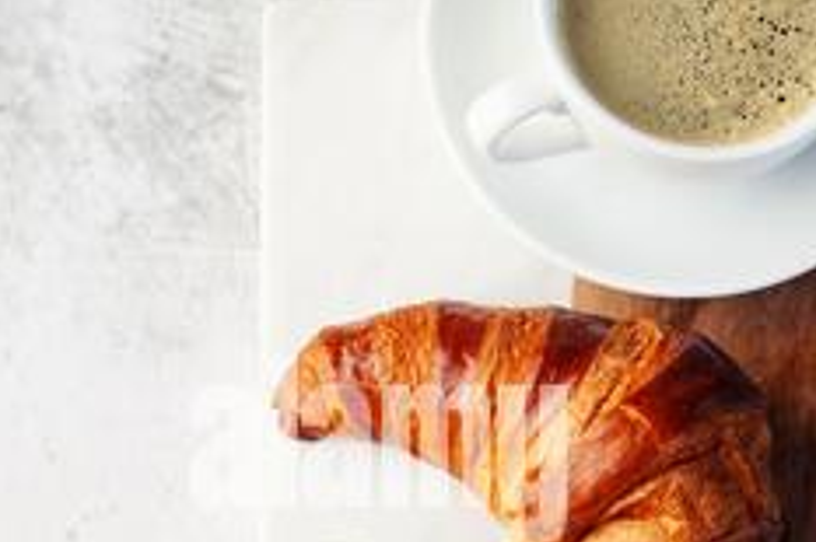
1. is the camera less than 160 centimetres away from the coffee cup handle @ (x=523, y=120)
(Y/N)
Y
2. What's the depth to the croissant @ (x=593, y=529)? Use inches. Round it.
33
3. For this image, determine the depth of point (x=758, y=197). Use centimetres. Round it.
83
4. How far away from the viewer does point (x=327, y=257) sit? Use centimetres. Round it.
89
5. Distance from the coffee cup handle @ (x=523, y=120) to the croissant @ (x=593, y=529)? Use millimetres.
116
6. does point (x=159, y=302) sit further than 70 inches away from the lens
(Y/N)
N
